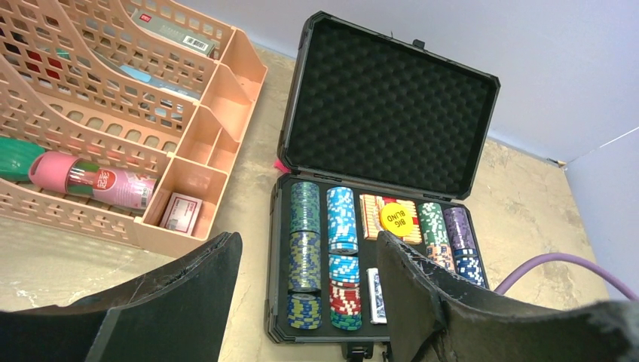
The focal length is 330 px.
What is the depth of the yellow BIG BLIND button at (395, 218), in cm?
46.7
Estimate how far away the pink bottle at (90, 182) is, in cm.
34.9
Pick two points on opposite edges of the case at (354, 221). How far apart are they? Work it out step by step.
Physical size ≈ 40.7 cm
Edges: (321, 341), (405, 43)
Apparent size = √((405 − 321)² + (341 − 43)²) = 310 px
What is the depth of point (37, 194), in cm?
28.9
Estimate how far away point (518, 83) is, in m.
0.66
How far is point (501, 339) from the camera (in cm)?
4.7
